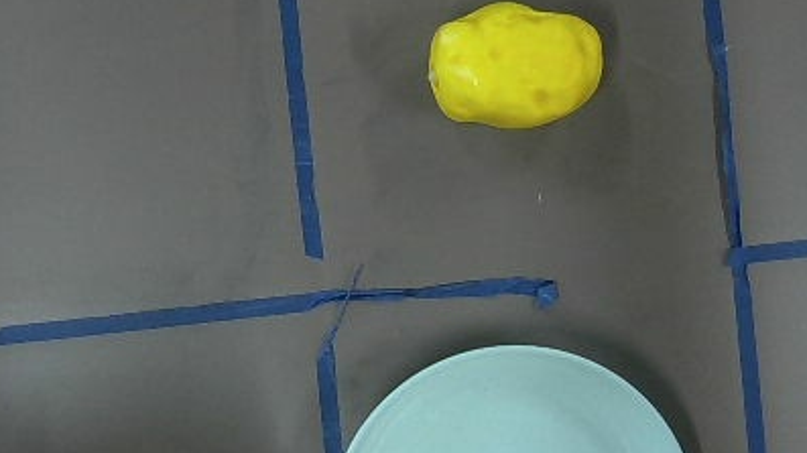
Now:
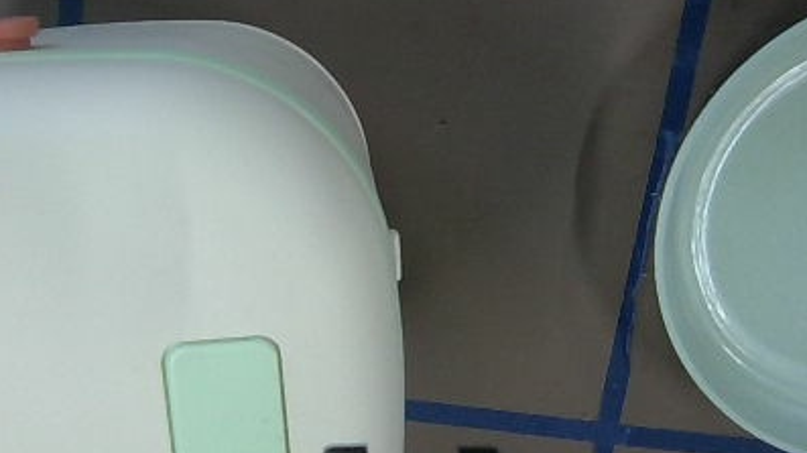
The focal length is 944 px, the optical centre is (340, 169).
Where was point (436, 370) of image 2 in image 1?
out of view
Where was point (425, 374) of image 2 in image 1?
out of view
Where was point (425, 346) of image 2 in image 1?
out of view
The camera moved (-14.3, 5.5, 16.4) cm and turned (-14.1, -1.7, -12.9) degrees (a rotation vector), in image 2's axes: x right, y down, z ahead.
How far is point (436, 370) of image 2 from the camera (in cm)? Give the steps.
Match in image 1: out of view, so can't triangulate
Depth by eye: about 40.4 cm
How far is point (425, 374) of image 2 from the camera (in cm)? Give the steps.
Match in image 1: out of view, so can't triangulate
Depth by eye: about 40.5 cm
